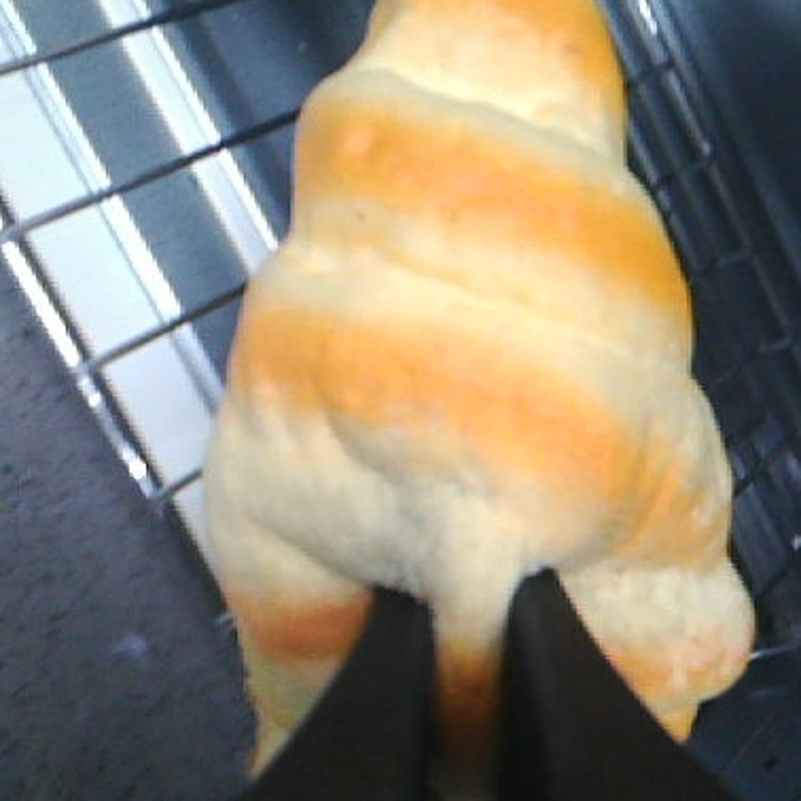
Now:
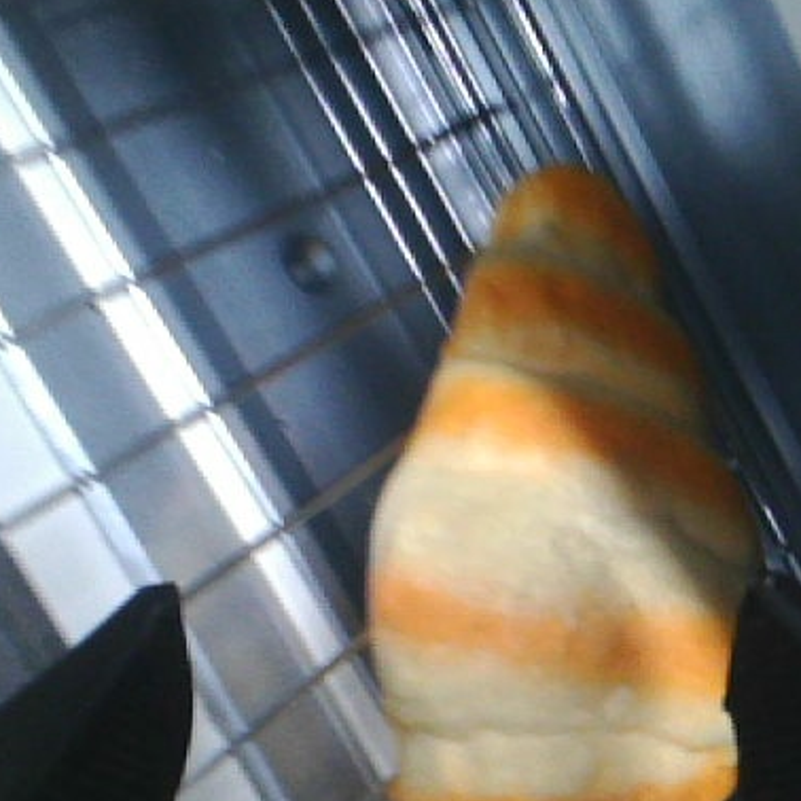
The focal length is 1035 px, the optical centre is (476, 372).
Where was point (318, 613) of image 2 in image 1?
hidden
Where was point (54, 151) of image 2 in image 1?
[153, 24]
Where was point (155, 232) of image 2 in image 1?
[243, 105]
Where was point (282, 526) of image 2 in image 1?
hidden
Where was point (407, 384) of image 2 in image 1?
hidden
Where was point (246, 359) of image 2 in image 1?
hidden
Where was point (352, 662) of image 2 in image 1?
hidden
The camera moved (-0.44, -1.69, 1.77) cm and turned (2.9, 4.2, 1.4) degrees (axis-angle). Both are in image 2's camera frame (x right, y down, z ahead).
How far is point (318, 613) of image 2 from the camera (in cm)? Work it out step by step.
Match in image 1: hidden, so can't triangulate
Estimated depth ≈ 21.6 cm
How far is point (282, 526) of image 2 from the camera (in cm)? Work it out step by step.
Match in image 1: hidden, so can't triangulate
Estimated depth ≈ 21.6 cm
